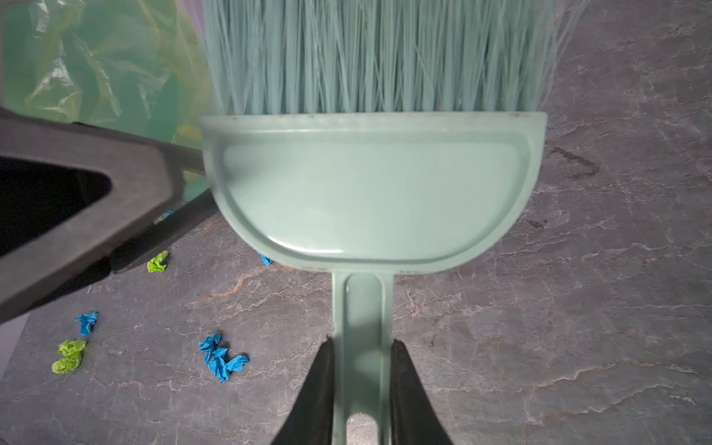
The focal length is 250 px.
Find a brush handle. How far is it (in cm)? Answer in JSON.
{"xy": [362, 291], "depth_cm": 9.2}
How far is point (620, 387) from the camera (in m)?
0.18
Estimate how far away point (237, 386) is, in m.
0.29
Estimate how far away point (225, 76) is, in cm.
9.1
